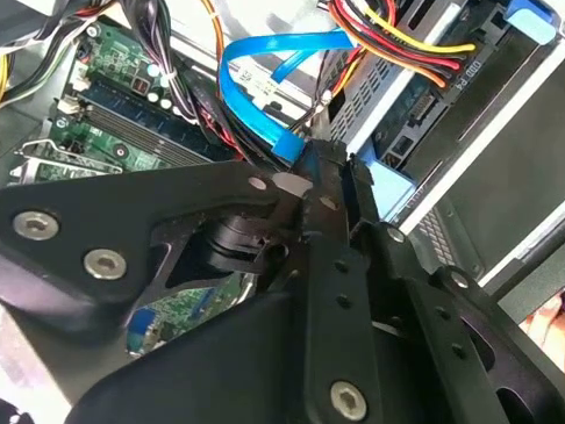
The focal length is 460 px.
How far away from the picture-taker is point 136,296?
70 mm

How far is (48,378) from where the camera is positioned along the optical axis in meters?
0.064

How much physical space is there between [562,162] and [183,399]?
0.671 feet

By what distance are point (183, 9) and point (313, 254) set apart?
25.3 centimetres

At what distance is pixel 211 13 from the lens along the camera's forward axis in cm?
27.6

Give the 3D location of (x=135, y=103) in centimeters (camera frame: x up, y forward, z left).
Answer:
(7.1, 30.6, 9.7)

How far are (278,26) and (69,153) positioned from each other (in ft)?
0.551

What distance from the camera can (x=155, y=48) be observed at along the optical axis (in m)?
0.232

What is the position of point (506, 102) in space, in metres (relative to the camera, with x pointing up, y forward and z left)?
(0.040, 0.166, -0.083)

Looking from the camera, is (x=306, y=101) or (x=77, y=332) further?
(x=306, y=101)

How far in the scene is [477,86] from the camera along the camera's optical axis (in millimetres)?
164

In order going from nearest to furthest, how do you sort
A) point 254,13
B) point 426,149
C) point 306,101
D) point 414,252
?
1. point 414,252
2. point 426,149
3. point 254,13
4. point 306,101

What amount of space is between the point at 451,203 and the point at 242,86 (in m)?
0.147

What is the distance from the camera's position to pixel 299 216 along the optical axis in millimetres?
115

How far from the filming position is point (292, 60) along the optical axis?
0.255 meters

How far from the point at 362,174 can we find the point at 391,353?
0.077 m

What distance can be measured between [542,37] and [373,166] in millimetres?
72

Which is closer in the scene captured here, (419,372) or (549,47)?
(419,372)

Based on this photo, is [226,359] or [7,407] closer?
[226,359]

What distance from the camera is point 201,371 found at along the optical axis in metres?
0.066

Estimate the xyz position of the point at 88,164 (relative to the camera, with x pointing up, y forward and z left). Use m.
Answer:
(0.035, 0.337, 0.140)

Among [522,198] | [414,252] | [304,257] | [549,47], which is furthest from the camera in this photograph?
[522,198]

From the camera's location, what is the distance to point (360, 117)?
7.47 inches
